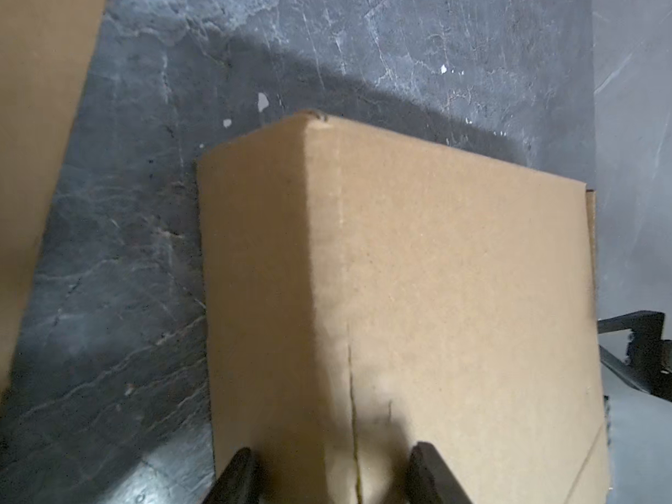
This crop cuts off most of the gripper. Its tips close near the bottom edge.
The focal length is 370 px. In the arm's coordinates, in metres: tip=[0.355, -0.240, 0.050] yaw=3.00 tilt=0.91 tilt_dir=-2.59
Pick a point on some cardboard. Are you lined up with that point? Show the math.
Cardboard: pixel (398, 258)
Going straight down, the gripper lands at: (330, 473)
Gap right in the image ≈ 0.012 m
Gap up in the image ≈ 0.051 m
Image right, in the arm's axes = (cos(yaw), sin(yaw)) = (cos(3.00), sin(3.00)) = (-0.990, 0.141)
Image up, in the arm's axes = (-sin(yaw), cos(yaw)) = (-0.141, -0.990)
Move = gap right × image right + gap up × image up = 0.012 × (-0.990, 0.141) + 0.051 × (-0.141, -0.990) = (-0.019, -0.049) m
Goal = tip + move = (0.355, -0.240) + (-0.019, -0.049) = (0.336, -0.289) m
Length of the move = √((-0.019)² + (-0.049)²) = 0.053 m
Lined up (within 0.02 m)? 0.053 ≥ 0.02, so no
